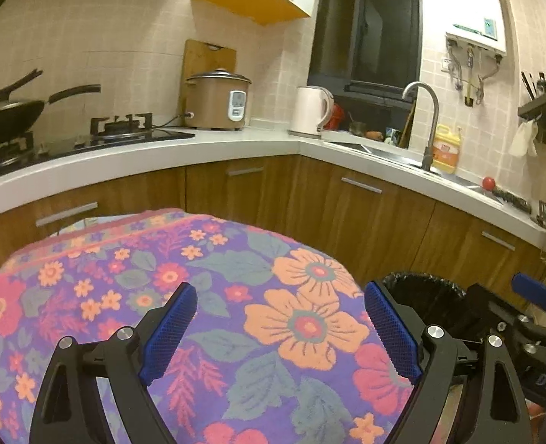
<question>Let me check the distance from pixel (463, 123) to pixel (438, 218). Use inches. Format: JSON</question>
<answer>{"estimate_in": 27.1}</answer>
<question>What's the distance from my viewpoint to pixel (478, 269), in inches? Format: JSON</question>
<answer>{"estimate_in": 20.2}</answer>
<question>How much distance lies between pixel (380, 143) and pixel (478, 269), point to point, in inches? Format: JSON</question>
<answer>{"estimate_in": 33.2}</answer>
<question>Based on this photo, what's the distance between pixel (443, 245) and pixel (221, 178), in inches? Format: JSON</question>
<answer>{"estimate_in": 27.2}</answer>
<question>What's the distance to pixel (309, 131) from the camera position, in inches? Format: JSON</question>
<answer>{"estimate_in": 38.3}</answer>
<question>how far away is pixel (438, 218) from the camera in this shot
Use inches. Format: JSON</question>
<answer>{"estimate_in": 22.6}</answer>
